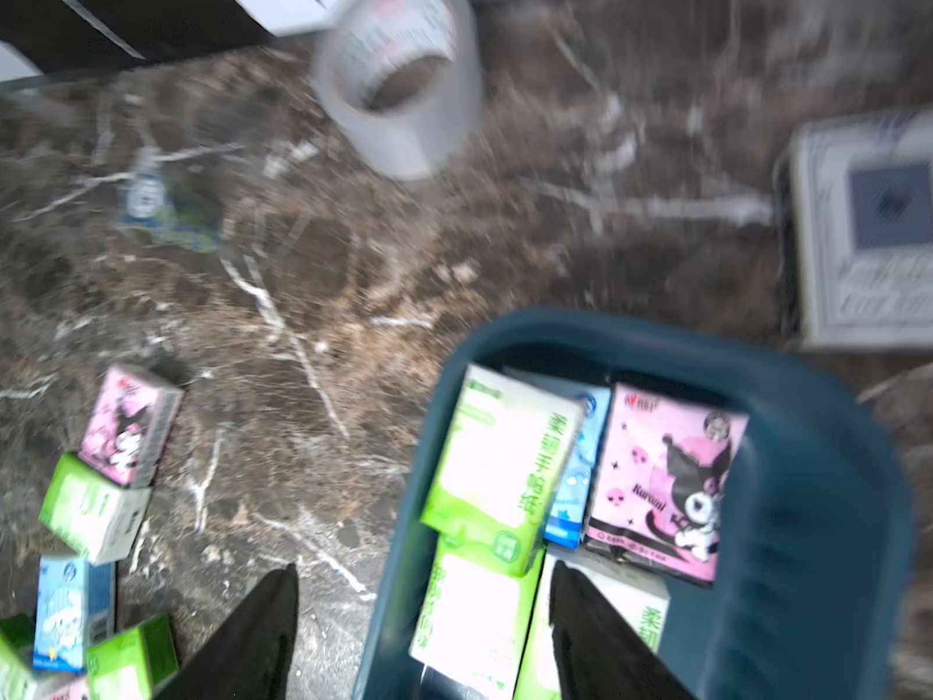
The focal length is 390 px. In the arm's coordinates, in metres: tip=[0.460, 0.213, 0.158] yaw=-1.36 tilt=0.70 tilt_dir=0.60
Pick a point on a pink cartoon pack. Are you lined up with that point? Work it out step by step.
Pink cartoon pack: pixel (670, 445)
Spot straight below the gripper: (478, 518)
Error right in the image ≈ 0.082 m
Error up in the image ≈ 0.029 m
Image right, in the arm's axes = (cos(yaw), sin(yaw)) = (cos(-1.36), sin(-1.36)) = (0.209, -0.978)
Image up, in the arm's axes = (-sin(yaw), cos(yaw)) = (0.978, 0.209)
Move = error right × image right + error up × image up = 0.082 × (0.209, -0.978) + 0.029 × (0.978, 0.209) = (0.045, -0.074) m
Goal = tip + move = (0.460, 0.213) + (0.045, -0.074) = (0.505, 0.139) m
Distance to move = √(0.045² + (-0.074)²) = 0.087 m
Lined up (within 0.02 m)? 0.087 ≥ 0.02, so no
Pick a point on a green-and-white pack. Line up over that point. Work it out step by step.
Green-and-white pack: pixel (515, 426)
Spot straight below the gripper: (478, 518)
Error right in the image ≈ 0.017 m
Error up in the image ≈ 0.037 m
Image right, in the arm's axes = (cos(yaw), sin(yaw)) = (cos(-1.36), sin(-1.36)) = (0.209, -0.978)
Image up, in the arm's axes = (-sin(yaw), cos(yaw)) = (0.978, 0.209)
Move = error right × image right + error up × image up = 0.017 × (0.209, -0.978) + 0.037 × (0.978, 0.209) = (0.040, -0.009) m
Goal = tip + move = (0.460, 0.213) + (0.040, -0.009) = (0.500, 0.204) m
Distance to move = √(0.040² + (-0.009)²) = 0.041 m
Already lined up (within 0.02 m)? 0.041 ≥ 0.02, so no
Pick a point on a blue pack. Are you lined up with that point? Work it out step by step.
Blue pack: pixel (76, 584)
Spot straight below the gripper: (478, 518)
Error right in the image ≈ -0.301 m
Error up in the image ≈ -0.067 m
Image right, in the arm's axes = (cos(yaw), sin(yaw)) = (cos(-1.36), sin(-1.36)) = (0.209, -0.978)
Image up, in the arm's axes = (-sin(yaw), cos(yaw)) = (0.978, 0.209)
Move = error right × image right + error up × image up = -0.301 × (0.209, -0.978) + (-0.067) × (0.978, 0.209) = (-0.128, 0.280) m
Goal = tip + move = (0.460, 0.213) + (-0.128, 0.280) = (0.332, 0.493) m
Distance to move = √((-0.128)² + 0.280²) = 0.308 m
Lined up (within 0.02 m)? 0.308 ≥ 0.02, so no
